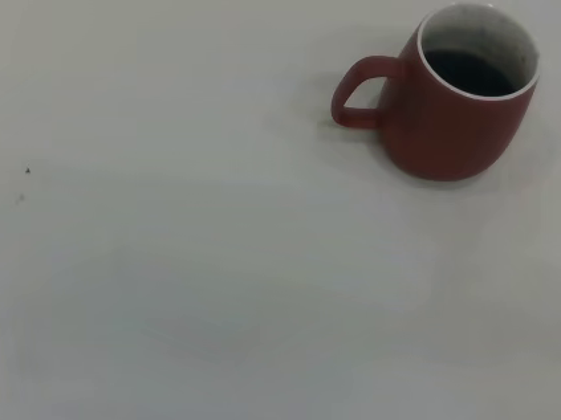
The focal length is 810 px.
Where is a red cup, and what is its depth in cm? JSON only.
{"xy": [443, 131], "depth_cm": 51.8}
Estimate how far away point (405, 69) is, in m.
0.518
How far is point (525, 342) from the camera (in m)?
0.522
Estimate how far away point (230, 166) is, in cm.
56.5
